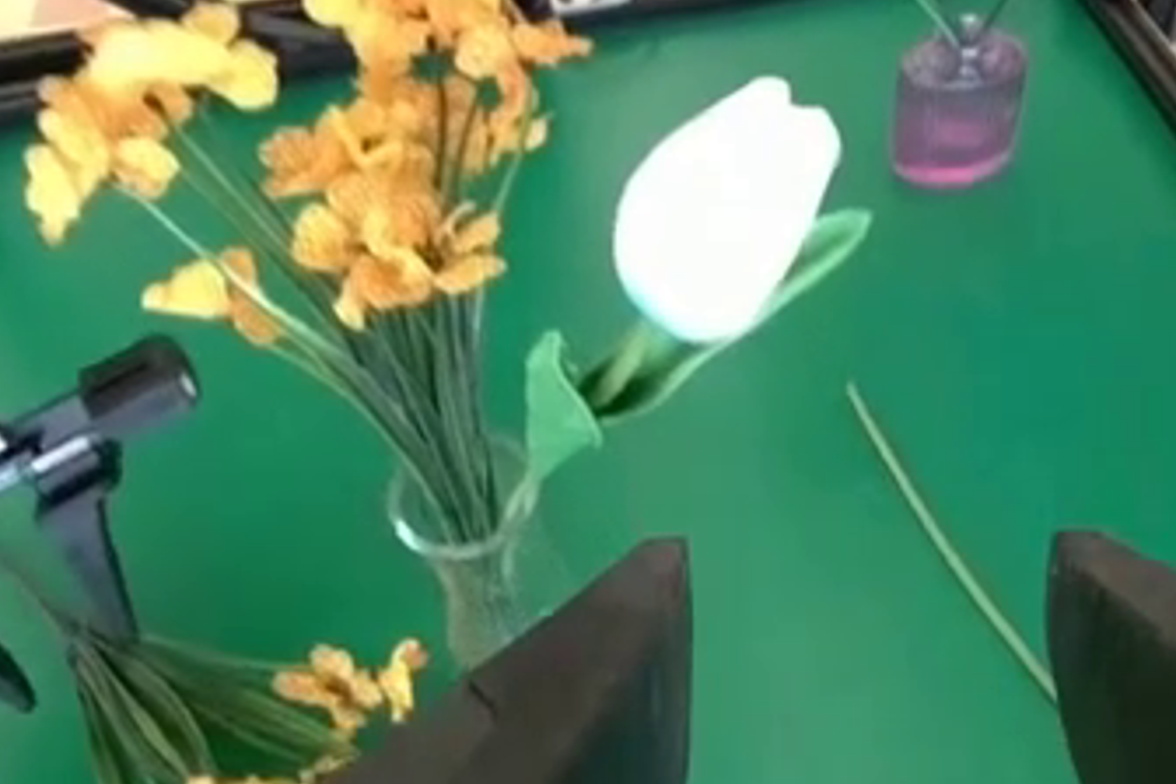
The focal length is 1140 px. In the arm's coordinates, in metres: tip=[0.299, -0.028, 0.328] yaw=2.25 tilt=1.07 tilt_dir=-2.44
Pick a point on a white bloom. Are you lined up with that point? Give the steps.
White bloom: at (722, 208)
Where the gripper would land if lowered vertically: below the image
Error right in the image: about -0.016 m
Error up in the image: about 0.092 m
Image right, in the arm's axes = (cos(yaw), sin(yaw)) = (cos(2.25), sin(2.25)) = (-0.628, 0.778)
Image up, in the arm's axes = (-sin(yaw), cos(yaw)) = (-0.778, -0.628)
Move = error right * image right + error up * image up = -0.016 * (-0.628, 0.778) + 0.092 * (-0.778, -0.628) = (-0.062, -0.070) m
Goal = tip + move = (0.299, -0.028) + (-0.062, -0.070) = (0.237, -0.098) m
Distance to move = sqrt((-0.062)^2 + (-0.070)^2) = 0.094 m
Lined up (within 0.02 m)? 0.094 >= 0.02, so no
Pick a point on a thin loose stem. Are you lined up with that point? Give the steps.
Thin loose stem: at (971, 586)
Where the gripper would land if lowered vertically: below the image
Error right in the image: about 0.073 m
Error up in the image: about 0.194 m
Image right, in the arm's axes = (cos(yaw), sin(yaw)) = (cos(2.25), sin(2.25)) = (-0.628, 0.778)
Image up, in the arm's axes = (-sin(yaw), cos(yaw)) = (-0.778, -0.628)
Move = error right * image right + error up * image up = 0.073 * (-0.628, 0.778) + 0.194 * (-0.778, -0.628) = (-0.197, -0.065) m
Goal = tip + move = (0.299, -0.028) + (-0.197, -0.065) = (0.102, -0.093) m
Distance to move = sqrt((-0.197)^2 + (-0.065)^2) = 0.207 m
Lined up (within 0.02 m)? 0.207 >= 0.02, so no
